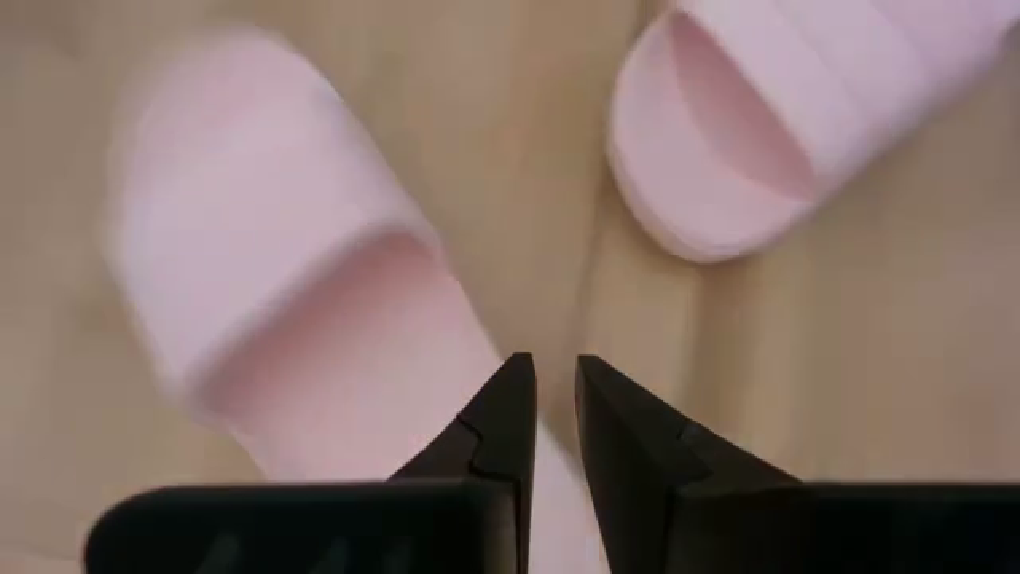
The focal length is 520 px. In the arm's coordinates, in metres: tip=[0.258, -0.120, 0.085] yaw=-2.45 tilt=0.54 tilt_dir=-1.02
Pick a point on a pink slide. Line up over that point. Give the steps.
Pink slide: pixel (773, 88)
Going straight down, the gripper lands at: (519, 386)
Gap right in the image ≈ 0.088 m
Gap up in the image ≈ 0.105 m
Image right, in the arm's axes = (cos(yaw), sin(yaw)) = (cos(-2.45), sin(-2.45)) = (-0.770, -0.638)
Image up, in the arm's axes = (-sin(yaw), cos(yaw)) = (0.638, -0.770)
Move = gap right × image right + gap up × image up = 0.088 × (-0.770, -0.638) + 0.105 × (0.638, -0.770) = (-0.001, -0.137) m
Target = tip + move = (0.258, -0.120) + (-0.001, -0.137) = (0.257, -0.257) m
Length of the move = √((-0.001)² + (-0.137)²) = 0.137 m
Lined up before the move (within 0.02 m)? 0.137 ≥ 0.02, so no
